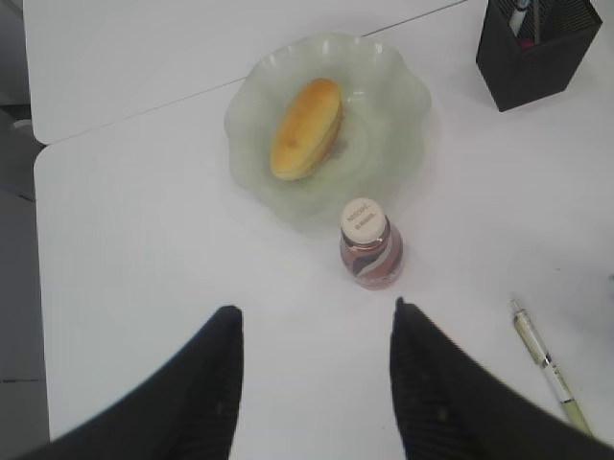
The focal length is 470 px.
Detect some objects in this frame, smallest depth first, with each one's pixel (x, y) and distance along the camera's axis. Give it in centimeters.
glass bottle with white cap: [371, 247], 35.8 cm
white pen: [534, 344], 43.4 cm
black mesh pen holder: [514, 75], 45.1 cm
bread roll: [305, 135], 48.2 cm
pale green bowl: [379, 143], 52.9 cm

